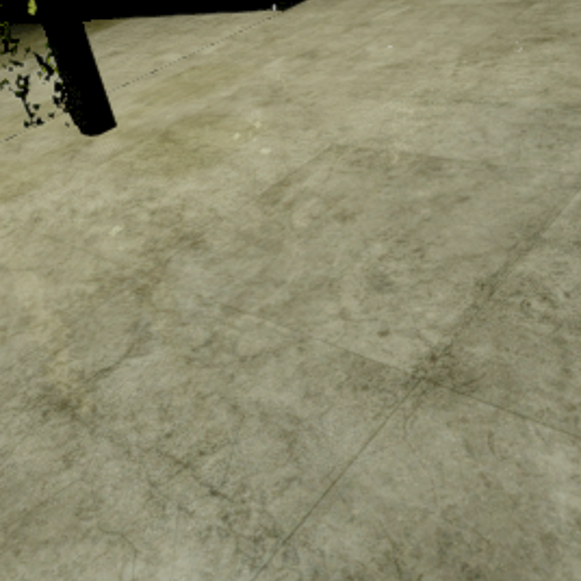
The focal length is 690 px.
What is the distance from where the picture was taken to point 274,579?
1589mm

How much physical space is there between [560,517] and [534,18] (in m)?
3.89

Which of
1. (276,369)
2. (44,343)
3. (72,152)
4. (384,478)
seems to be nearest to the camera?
(384,478)

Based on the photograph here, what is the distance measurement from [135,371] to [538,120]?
7.08ft

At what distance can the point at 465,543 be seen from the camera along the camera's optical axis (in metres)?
1.57

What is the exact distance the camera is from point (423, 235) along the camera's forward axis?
2574 mm

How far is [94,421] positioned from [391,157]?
1799mm

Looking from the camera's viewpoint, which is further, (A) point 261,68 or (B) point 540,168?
(A) point 261,68

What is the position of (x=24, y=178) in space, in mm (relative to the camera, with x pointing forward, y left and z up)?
(3949, 1559, 668)

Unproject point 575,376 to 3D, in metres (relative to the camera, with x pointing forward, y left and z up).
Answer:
(1.88, -0.73, -0.20)

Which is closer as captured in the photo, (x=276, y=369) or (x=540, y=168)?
(x=276, y=369)

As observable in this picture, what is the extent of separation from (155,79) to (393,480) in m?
4.30

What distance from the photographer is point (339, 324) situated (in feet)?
7.38

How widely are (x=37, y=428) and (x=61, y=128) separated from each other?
9.99 feet

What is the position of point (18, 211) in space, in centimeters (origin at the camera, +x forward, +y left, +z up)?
(356, 143, 43)

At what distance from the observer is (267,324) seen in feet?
7.62

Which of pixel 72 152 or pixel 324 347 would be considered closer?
pixel 324 347

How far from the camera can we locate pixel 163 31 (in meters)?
6.73

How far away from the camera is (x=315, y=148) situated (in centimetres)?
344

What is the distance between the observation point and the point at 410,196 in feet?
9.30

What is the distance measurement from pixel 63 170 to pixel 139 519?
2.66 m

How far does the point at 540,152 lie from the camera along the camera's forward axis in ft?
9.56

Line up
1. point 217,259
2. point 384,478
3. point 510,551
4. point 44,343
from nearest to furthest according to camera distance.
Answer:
point 510,551 < point 384,478 < point 44,343 < point 217,259
